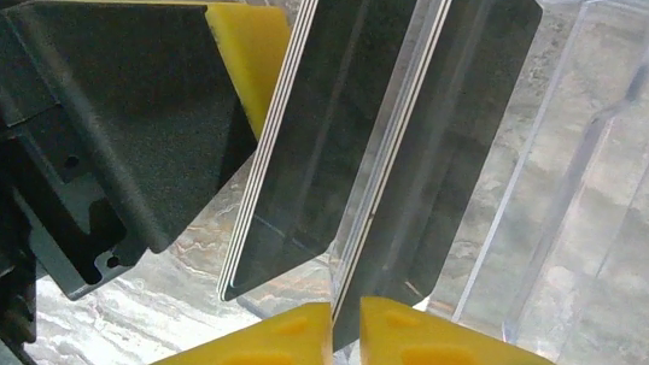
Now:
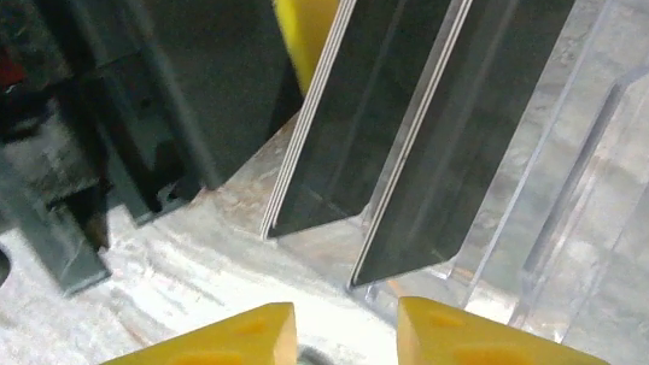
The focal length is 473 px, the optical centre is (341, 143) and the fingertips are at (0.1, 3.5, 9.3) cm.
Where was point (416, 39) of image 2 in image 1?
[375, 60]
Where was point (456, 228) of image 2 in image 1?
[429, 258]
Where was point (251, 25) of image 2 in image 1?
[190, 66]
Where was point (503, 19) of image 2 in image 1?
[469, 40]
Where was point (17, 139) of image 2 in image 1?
out of view
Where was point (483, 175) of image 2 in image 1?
[454, 201]
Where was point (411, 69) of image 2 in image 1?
[372, 93]
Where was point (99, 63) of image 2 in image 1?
[9, 122]
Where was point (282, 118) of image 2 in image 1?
[234, 166]
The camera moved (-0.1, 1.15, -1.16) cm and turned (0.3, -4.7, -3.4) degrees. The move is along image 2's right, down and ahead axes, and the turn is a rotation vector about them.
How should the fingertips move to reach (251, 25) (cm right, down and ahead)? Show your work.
In image 1: (190, 66)
Lens distortion: small
Without the rotation = (190, 66) rotated by (-0.3, 4.7, 3.4) degrees = (236, 63)
Shift in y = 63 - 25 = 38 px
Pixels from centre = 63 - 143 = -80 px
Depth = (focal length * move down - pixels from centre * move ahead) / shift = (473 * 1.15 - (-80) * (-1.16)) / 38 = (543.95 - 92.8) / 38 = 451.15 / 38 = 11.9 cm
Right of the camera = (x - centre x) * depth / focal length = (251 - 341) * 11.9 / 473 = -2.3 cm
Down from the camera = (y - centre y) * depth / focal length = (25 - 143) * 11.9 / 473 = -3.0 cm
From the fingertips = (right, down, depth) - fingertips = (-2.3, -3.0, 11.9) - (0.1, 3.5, 9.3) = (-2.4, -6.5, 2.6) cm
Between the fingers? no
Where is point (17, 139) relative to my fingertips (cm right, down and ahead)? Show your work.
In image 1: out of view, so can't triangulate
Depth by eye ~ 8.9 cm
Right of the camera = (x - centre x) * depth / focal length = (17 - 341) * 8.9 / 473 = -6.1 cm
Down from the camera = (y - centre y) * depth / focal length = (139 - 143) * 8.9 / 473 = -0.1 cm
From the fingertips = (right, down, depth) - fingertips = (-6.1, -0.1, 8.9) - (0.1, 3.5, 9.3) = (-6.2, -3.6, -0.4) cm
Between the fingers? no
